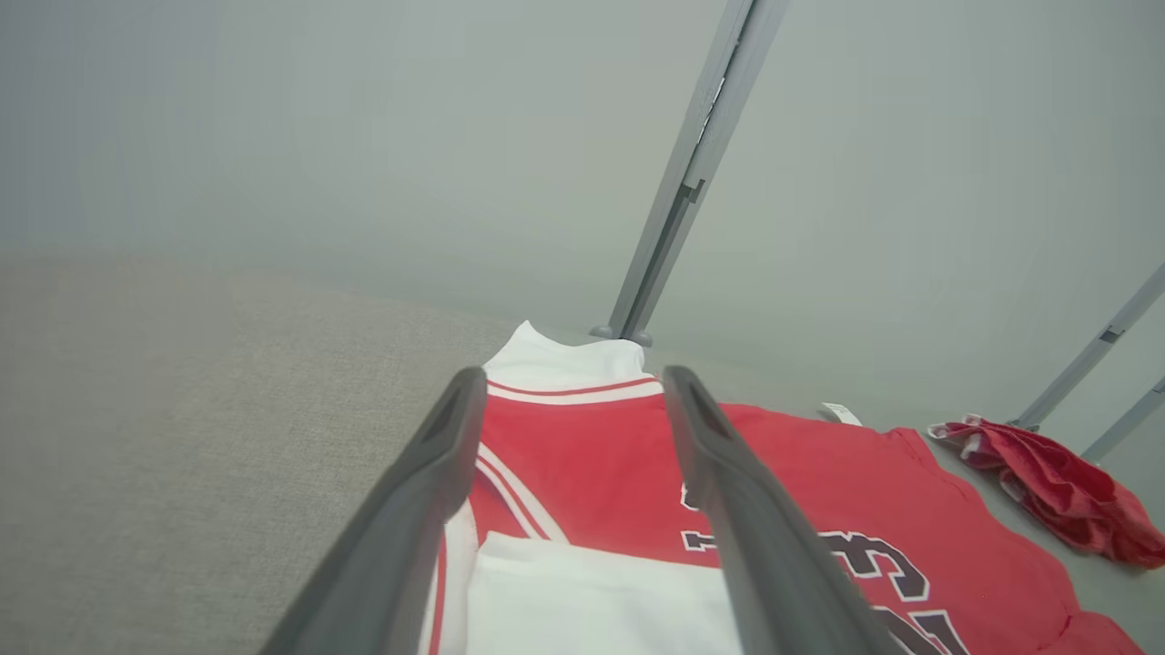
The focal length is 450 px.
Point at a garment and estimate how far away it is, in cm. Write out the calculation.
Location: (1081, 503)
Edge pixels: (1033, 514), (1077, 456)
Apparent size = sqrt((1077 - 1033)^2 + (514 - 456)^2) = 73 px
True size: about 6.1 cm
Depth = focal length * true size / apparent size = 450 * 6.1 / 73 = 37.6 cm
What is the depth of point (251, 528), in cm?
18.3
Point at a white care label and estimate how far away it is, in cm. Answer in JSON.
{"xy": [835, 408], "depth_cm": 43.1}
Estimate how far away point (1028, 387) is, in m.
0.949
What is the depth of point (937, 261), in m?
0.757
